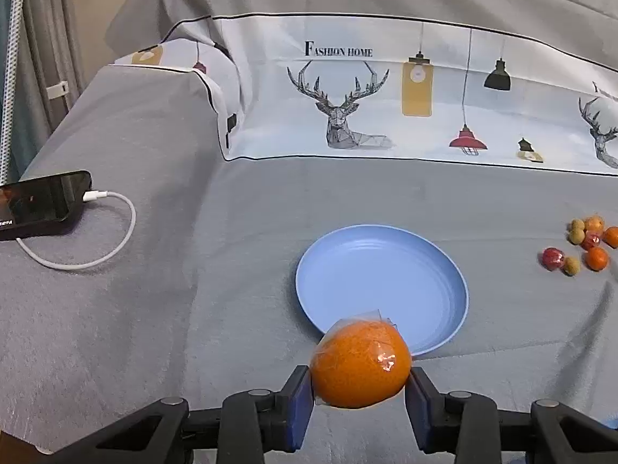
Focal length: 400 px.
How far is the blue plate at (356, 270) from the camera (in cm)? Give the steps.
Actual size ≈ 20.2 cm
Edge pixels: (298, 264), (467, 308)
Size in pixels = √((467 − 298)² + (308 − 264)²) = 175 px
Depth = focal length × actual size / size in pixels = 400 × 20.2 / 175 = 46.2 cm
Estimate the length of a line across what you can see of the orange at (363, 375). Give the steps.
Actual size ≈ 3.1 cm
Edge pixels: (343, 326), (375, 403)
Size in pixels = √((375 − 343)² + (403 − 326)²) = 83 px
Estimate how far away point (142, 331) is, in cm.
31.6
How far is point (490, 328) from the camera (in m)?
0.461
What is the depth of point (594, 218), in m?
0.604
